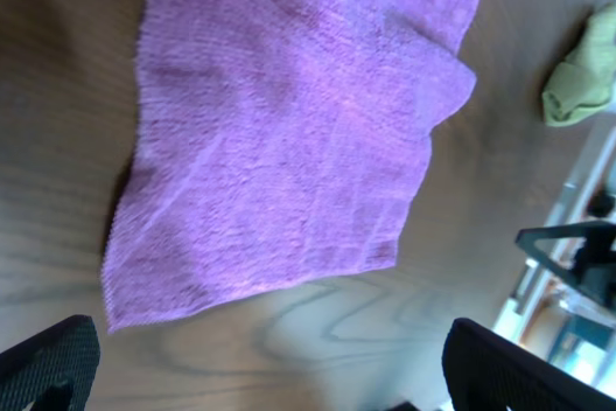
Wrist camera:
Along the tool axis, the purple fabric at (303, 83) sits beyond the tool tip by 170 millimeters.
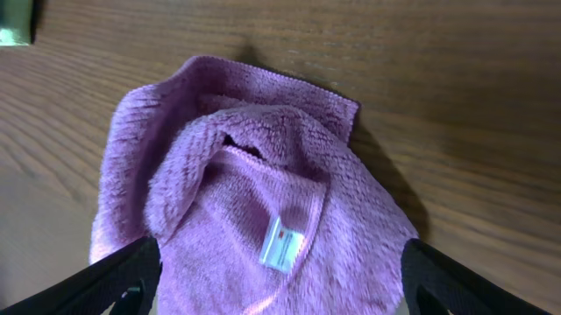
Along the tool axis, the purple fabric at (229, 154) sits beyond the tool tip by 56 millimeters.
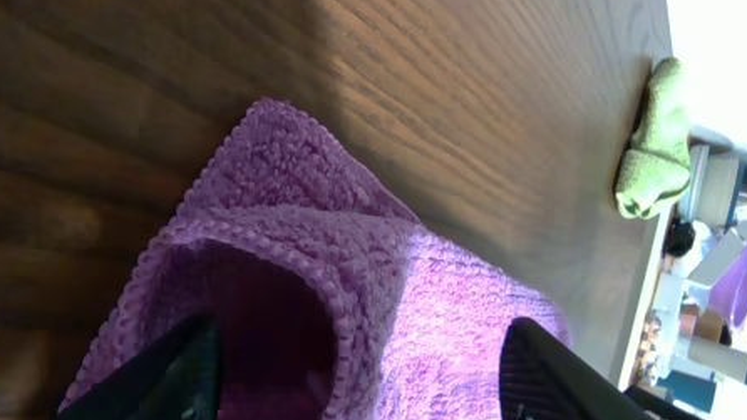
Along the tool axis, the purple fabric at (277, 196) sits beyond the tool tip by 36 millimeters.
